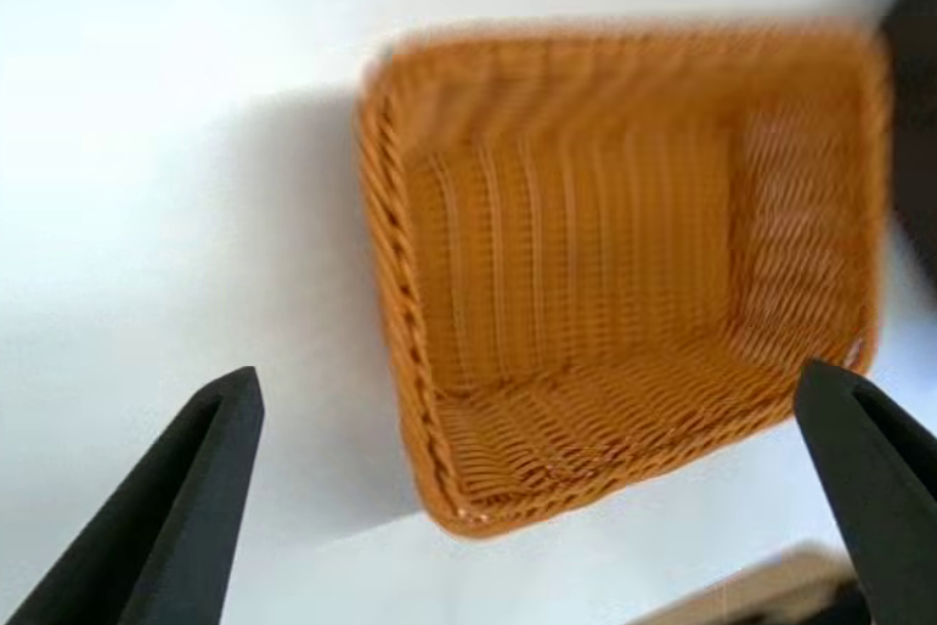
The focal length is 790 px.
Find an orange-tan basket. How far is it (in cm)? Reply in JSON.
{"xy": [624, 179], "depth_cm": 43.4}
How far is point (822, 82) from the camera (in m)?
0.41
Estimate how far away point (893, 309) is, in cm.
60.5
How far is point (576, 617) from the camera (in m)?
0.49
